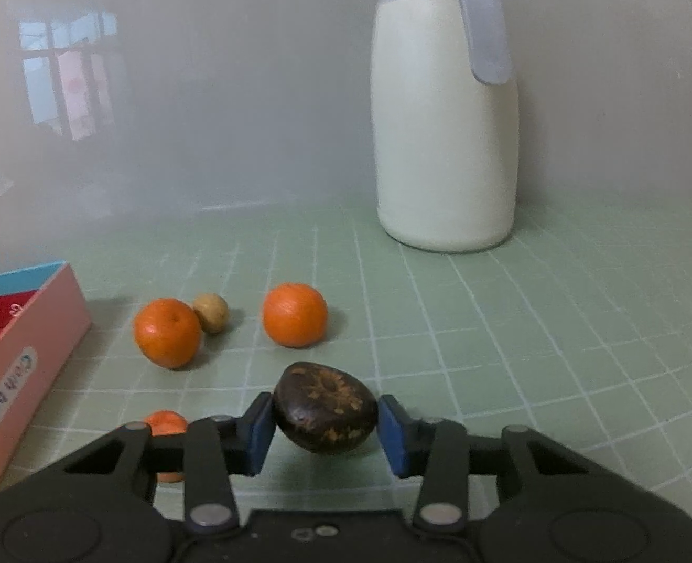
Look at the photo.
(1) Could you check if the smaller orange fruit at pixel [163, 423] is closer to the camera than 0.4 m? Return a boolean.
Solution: true
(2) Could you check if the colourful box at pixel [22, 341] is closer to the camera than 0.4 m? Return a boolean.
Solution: true
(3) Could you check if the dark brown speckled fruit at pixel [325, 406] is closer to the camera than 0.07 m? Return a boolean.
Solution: false
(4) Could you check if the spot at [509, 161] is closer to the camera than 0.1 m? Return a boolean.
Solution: false
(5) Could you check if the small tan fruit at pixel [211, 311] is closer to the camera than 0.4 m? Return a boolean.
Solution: true
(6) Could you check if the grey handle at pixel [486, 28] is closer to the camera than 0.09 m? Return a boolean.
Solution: false
